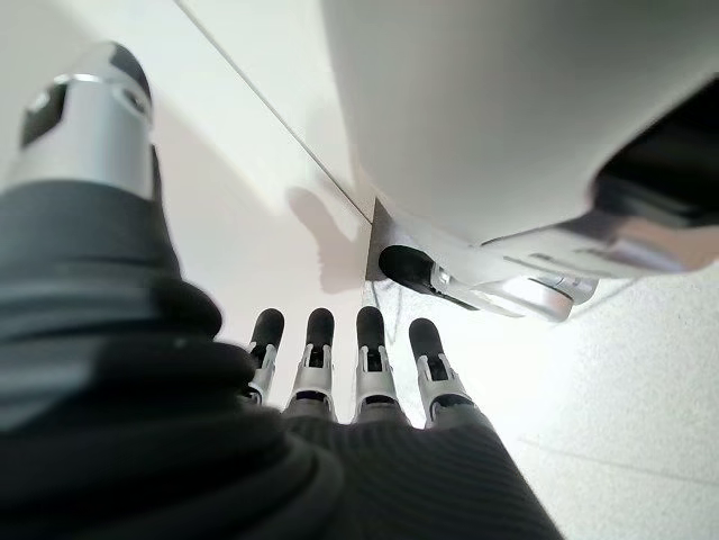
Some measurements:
measured depth of pixel (x=488, y=333) ... 0.57m.
pixel (x=697, y=407) depth value ... 0.49m.
sensor-to-pixel (x=702, y=431) distance ... 0.48m.
